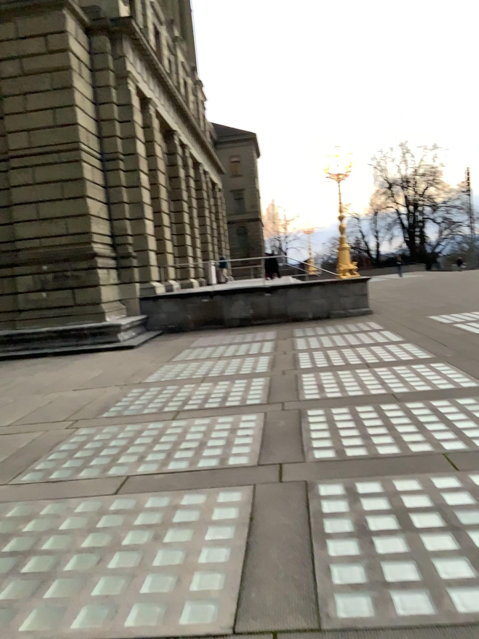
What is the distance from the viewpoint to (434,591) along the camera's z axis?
2.59 m

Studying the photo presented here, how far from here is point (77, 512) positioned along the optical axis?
3930mm

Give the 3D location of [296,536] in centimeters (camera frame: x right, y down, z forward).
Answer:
(35, 135, 322)

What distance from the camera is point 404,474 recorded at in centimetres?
402

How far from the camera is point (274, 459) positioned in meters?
4.64

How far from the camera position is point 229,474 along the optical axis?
436 cm

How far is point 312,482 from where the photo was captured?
405cm

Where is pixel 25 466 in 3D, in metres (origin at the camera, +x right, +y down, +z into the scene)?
(-1.96, 1.41, 4.89)

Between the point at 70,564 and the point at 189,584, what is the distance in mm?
810

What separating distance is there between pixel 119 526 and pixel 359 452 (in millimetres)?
2158

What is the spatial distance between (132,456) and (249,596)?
2.44 meters

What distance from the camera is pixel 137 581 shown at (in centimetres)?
292

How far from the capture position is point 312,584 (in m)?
2.73

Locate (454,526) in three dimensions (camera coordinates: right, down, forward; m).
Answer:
(1.27, 1.26, 3.14)

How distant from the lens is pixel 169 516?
370cm
